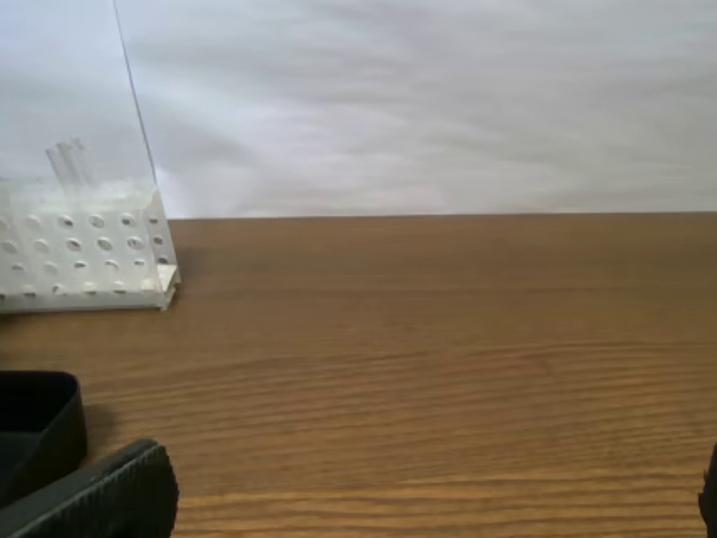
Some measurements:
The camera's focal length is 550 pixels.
1. Left of the end effector or right of it, where's the rack near (46, 252)?
left
2. Along the approach axis only, how far from the fingertips to the rack near (46, 252)?
31.2 cm
